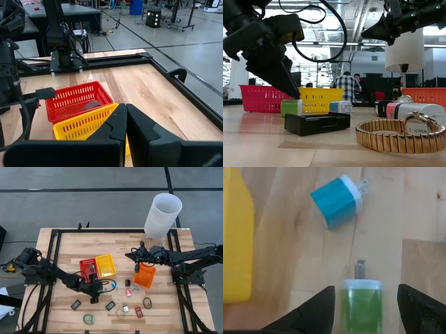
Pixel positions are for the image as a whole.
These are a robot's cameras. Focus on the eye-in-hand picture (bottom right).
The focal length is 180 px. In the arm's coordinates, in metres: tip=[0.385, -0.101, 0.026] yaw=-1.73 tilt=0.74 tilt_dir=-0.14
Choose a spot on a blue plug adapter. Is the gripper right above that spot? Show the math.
Blue plug adapter: pixel (337, 200)
Spot straight below the gripper: (368, 294)
Offset right in the image: about -0.022 m
Offset up in the image: about 0.073 m
Image right, in the arm's axes = (cos(yaw), sin(yaw)) = (cos(-1.73), sin(-1.73)) = (-0.159, -0.987)
Image up, in the arm's axes = (-sin(yaw), cos(yaw)) = (0.987, -0.159)
Move = offset right * image right + offset up * image up = -0.022 * (-0.159, -0.987) + 0.073 * (0.987, -0.159) = (0.076, 0.010) m
Goal = tip + move = (0.385, -0.101) + (0.076, 0.010) = (0.461, -0.091) m
Distance to move = sqrt(0.076^2 + 0.010^2) = 0.077 m
Lined up (within 0.02 m)? 0.077 >= 0.02, so no
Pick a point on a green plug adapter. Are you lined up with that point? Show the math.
Green plug adapter: pixel (362, 306)
Spot straight below the gripper: (368, 294)
Offset right in the image: about -0.004 m
Offset up in the image: about -0.007 m
Image right, in the arm's axes = (cos(yaw), sin(yaw)) = (cos(-1.73), sin(-1.73)) = (-0.159, -0.987)
Image up, in the arm's axes = (-sin(yaw), cos(yaw)) = (0.987, -0.159)
Move = offset right * image right + offset up * image up = -0.004 * (-0.159, -0.987) + (-0.007) * (0.987, -0.159) = (-0.006, 0.005) m
Goal = tip + move = (0.385, -0.101) + (-0.006, 0.005) = (0.379, -0.096) m
Distance to move = sqrt((-0.006)^2 + 0.005^2) = 0.008 m
Lined up (within 0.02 m)? 0.008 < 0.02, so yes
